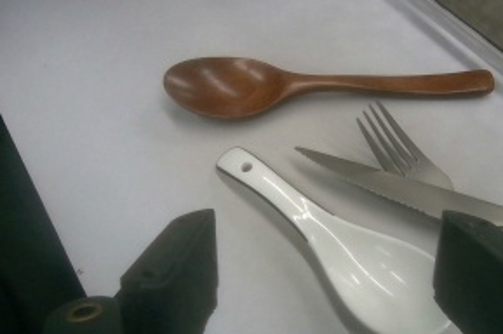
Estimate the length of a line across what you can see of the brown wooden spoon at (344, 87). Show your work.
Actual size ≈ 18.1 cm
Opposite edges: (164, 87), (493, 87)
Size in pixels = 493 − 164 = 329 px
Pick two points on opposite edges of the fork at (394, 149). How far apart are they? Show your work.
Actual size ≈ 4.8 cm
Opposite edges: (362, 114), (425, 182)
Size in pixels = √((425 − 362)² + (182 − 114)²) = 93 px
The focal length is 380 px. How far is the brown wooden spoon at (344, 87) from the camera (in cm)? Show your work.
Distance = focal length × actual size ÷ size in pixels = 380 × 18.1 ÷ 329 = 20.9 cm
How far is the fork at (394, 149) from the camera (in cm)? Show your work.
Distance = focal length × actual size ÷ size in pixels = 380 × 4.8 ÷ 93 = 19.6 cm
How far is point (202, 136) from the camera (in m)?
0.21
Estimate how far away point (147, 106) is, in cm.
22.0
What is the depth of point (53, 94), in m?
0.23
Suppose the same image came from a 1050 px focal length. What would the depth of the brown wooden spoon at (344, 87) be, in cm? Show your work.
Distance = focal length × actual size ÷ size in pixels = 1050 × 18.1 ÷ 329 = 57.8 cm
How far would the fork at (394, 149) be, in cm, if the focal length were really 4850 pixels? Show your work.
Distance = focal length × actual size ÷ size in pixels = 4850 × 4.8 ÷ 93 = 250.3 cm
